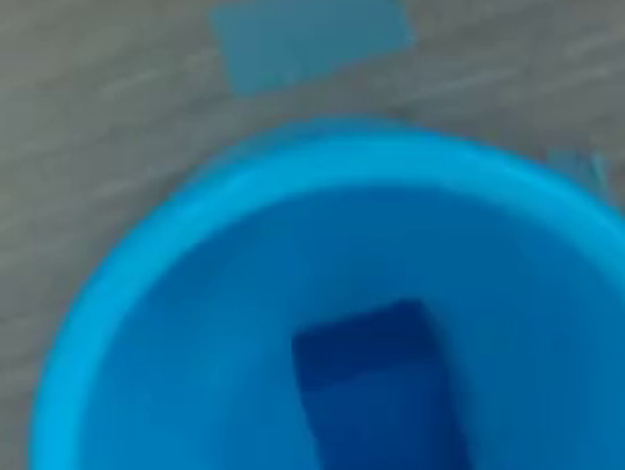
Could you estimate how far the spot at pixel (3, 285) is from the camera in inches? -> 10.5 inches.
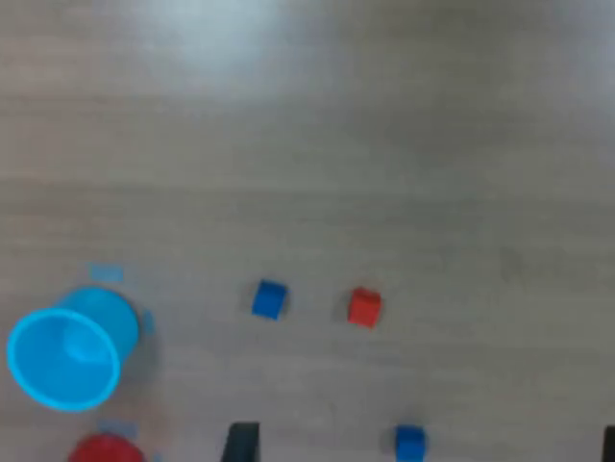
Could you estimate how far the spot at pixel (588, 416) is from the camera in inches? -> 22.7 inches.
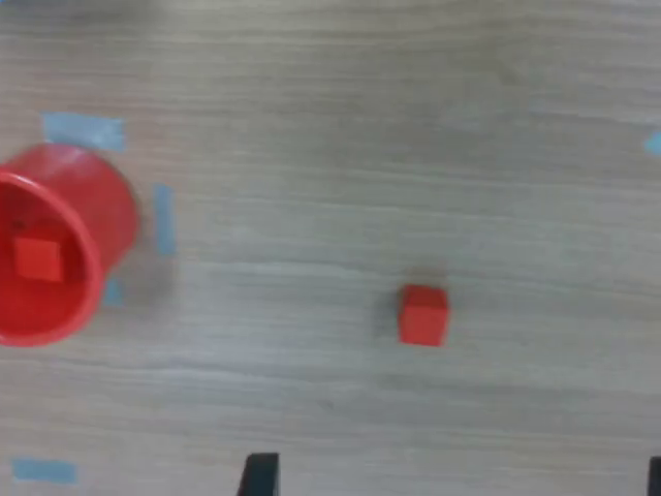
Could you estimate how far the spot at pixel (493, 199) is from the camera in inches? -> 13.8 inches.
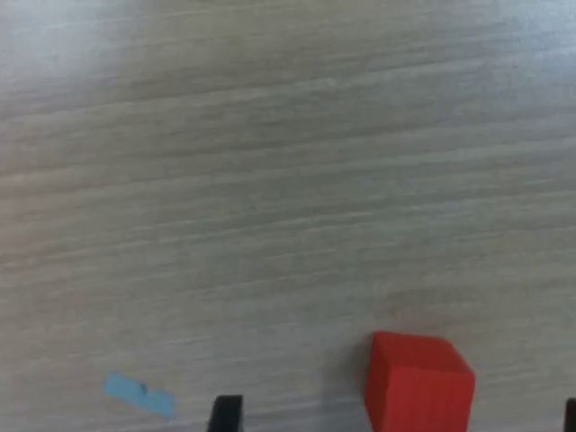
Could you estimate how far the spot at pixel (362, 255) is from the camera in inches? -> 7.0 inches.
